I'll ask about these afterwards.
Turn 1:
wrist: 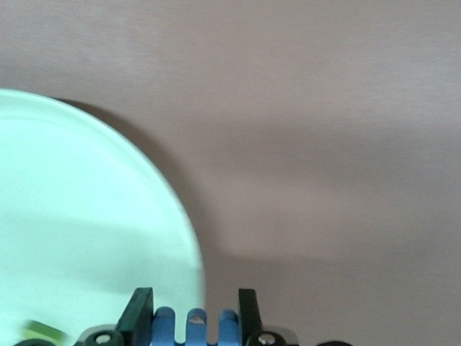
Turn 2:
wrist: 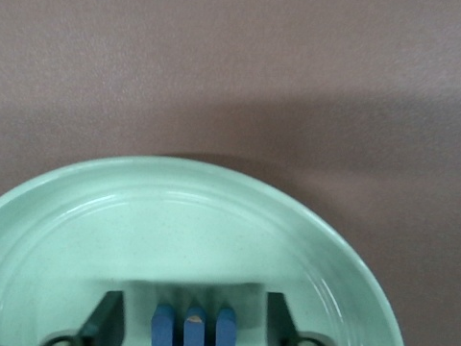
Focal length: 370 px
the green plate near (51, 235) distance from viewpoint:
156 mm.
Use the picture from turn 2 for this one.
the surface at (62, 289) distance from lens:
162 mm.
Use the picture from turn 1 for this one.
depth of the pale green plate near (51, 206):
204 mm.
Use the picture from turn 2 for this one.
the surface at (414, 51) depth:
148 mm.
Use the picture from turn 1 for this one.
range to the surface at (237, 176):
208 mm.
